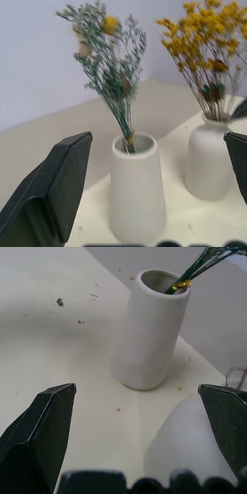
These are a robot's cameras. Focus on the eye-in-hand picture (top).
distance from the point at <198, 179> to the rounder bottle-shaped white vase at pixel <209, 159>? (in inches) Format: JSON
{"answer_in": 2}
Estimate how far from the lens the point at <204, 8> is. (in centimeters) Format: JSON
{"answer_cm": 24}
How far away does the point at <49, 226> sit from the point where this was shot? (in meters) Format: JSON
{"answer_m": 0.07}
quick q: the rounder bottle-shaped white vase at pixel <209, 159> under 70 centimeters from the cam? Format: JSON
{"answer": true}
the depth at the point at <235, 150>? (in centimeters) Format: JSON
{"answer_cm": 9}
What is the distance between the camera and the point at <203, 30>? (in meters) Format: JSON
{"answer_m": 0.24}
